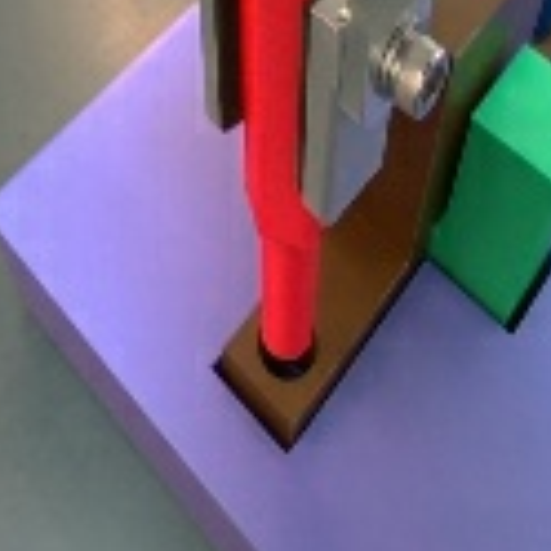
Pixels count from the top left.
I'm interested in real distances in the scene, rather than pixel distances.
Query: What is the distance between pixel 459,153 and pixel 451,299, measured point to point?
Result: Straight line: 4.0 centimetres.
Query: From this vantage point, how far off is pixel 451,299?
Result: Maybe 24.0 centimetres.
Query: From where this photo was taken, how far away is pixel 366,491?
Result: Its depth is about 21.3 centimetres.
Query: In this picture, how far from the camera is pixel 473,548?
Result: 20.6 centimetres from the camera.
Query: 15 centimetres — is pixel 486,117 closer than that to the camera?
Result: No
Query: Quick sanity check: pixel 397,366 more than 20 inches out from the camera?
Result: No
